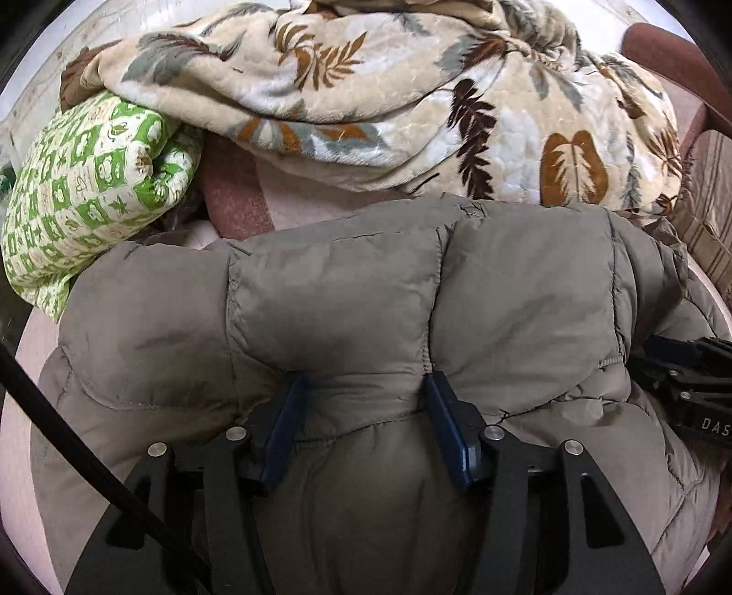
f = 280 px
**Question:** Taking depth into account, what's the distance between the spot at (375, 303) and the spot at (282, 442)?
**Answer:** 2.7 inches.

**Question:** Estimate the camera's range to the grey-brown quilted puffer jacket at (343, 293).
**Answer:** 4.8 inches.

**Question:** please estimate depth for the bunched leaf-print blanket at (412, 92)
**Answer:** 8.5 inches.

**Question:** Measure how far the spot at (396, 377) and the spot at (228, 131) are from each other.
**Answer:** 9.5 inches.

